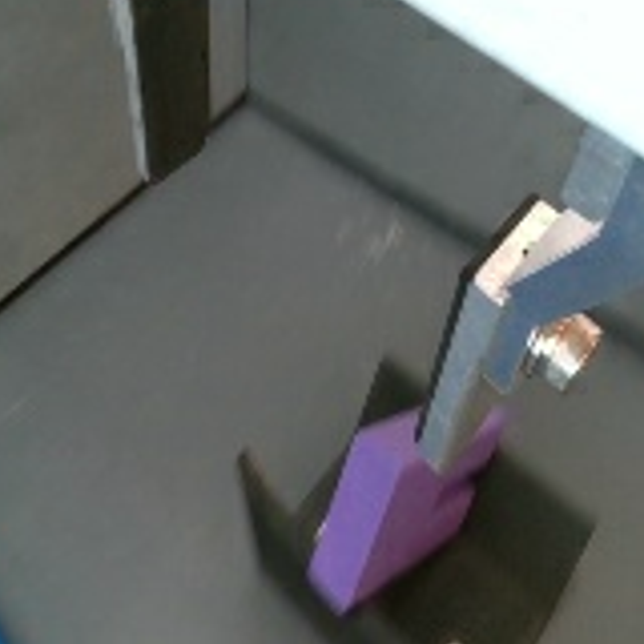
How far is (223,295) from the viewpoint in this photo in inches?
16.97

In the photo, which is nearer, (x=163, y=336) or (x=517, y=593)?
(x=517, y=593)

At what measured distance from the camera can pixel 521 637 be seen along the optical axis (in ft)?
0.954

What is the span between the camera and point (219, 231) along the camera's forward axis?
18.43 inches

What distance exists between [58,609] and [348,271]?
0.243 metres

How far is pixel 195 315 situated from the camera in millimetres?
422

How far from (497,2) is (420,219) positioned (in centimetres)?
38.7

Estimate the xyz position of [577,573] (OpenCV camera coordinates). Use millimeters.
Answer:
(124, 93, 315)

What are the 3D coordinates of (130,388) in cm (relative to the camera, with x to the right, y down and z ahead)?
(-12.2, 3.2, 39.2)

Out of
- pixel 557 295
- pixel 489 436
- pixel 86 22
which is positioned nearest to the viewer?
pixel 557 295

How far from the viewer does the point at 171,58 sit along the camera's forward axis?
0.509 feet

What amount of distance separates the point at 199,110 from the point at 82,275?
1.036 ft

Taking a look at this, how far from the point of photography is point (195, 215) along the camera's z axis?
1.572 feet

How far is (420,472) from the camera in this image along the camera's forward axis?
24.3 centimetres

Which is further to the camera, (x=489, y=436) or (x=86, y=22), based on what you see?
(x=86, y=22)

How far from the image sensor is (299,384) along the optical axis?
0.386m

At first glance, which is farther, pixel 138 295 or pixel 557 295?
pixel 138 295

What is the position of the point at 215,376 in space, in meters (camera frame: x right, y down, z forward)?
(-0.067, 0.026, 0.393)

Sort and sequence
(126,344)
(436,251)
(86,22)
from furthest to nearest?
(86,22), (436,251), (126,344)

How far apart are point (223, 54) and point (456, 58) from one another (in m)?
0.197

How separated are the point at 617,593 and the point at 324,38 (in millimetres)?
360

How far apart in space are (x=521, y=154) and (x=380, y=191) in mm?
101

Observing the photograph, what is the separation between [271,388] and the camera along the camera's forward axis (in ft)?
1.267
